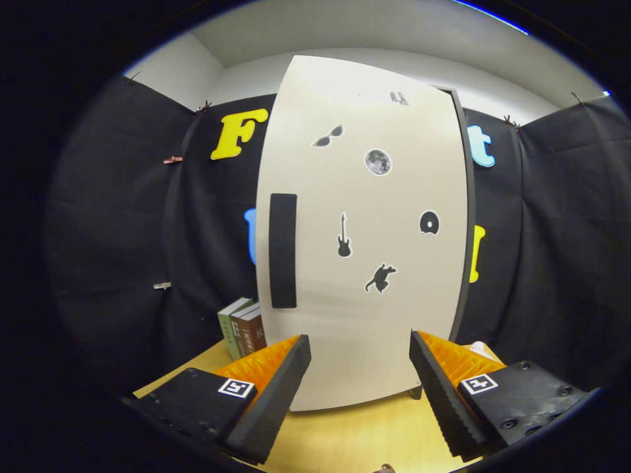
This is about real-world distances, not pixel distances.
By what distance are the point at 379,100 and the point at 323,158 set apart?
0.546ft

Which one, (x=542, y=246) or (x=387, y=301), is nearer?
(x=387, y=301)

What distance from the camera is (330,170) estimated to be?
0.892ft

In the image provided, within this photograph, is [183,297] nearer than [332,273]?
No

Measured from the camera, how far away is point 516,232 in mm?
685

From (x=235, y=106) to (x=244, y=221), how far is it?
2.464 ft

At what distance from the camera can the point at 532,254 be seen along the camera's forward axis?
61.3 centimetres

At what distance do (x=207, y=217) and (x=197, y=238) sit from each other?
0.117m

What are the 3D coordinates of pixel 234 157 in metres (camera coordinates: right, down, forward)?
(-0.383, -0.405, 0.880)

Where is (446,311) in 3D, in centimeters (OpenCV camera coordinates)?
(23.6, 16.1, 32.0)

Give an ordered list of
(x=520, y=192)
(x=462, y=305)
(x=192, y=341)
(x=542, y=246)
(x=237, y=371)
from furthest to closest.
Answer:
1. (x=192, y=341)
2. (x=520, y=192)
3. (x=542, y=246)
4. (x=462, y=305)
5. (x=237, y=371)

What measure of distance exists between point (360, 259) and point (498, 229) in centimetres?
85.9

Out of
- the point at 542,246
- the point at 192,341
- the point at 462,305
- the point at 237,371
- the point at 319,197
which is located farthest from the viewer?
the point at 192,341

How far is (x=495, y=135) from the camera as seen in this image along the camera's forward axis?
677 mm

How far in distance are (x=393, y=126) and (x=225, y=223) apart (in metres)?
0.799

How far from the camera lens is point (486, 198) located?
713 millimetres

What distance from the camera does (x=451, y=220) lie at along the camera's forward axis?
0.310 metres

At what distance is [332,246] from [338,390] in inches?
12.05

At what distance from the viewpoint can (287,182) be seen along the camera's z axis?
262 millimetres

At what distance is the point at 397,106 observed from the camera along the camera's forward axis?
285 millimetres

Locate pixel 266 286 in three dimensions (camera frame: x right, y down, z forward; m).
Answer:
(-0.063, 0.071, 0.260)

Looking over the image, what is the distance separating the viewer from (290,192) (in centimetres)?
26.3

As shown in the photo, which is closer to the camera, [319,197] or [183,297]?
[319,197]
